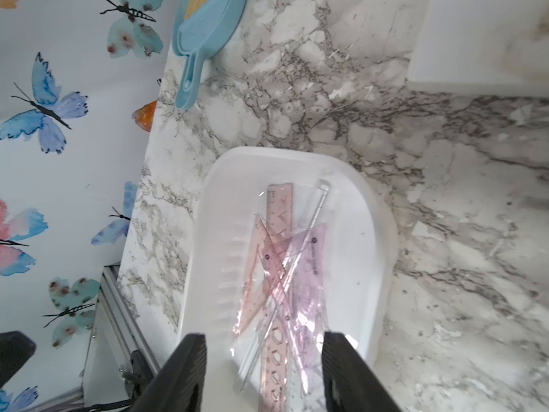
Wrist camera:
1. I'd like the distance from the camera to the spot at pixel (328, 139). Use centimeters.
23.4 centimetres.
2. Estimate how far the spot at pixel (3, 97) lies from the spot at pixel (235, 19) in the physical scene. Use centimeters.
35.5 centimetres.
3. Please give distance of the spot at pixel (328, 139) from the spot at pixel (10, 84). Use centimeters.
46.0 centimetres.
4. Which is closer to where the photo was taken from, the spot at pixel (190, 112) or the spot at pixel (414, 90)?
The spot at pixel (414, 90).
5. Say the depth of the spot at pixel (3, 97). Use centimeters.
35.7 centimetres.
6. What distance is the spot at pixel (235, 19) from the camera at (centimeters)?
31.1 centimetres.
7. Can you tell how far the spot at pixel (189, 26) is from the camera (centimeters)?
34.6 centimetres.
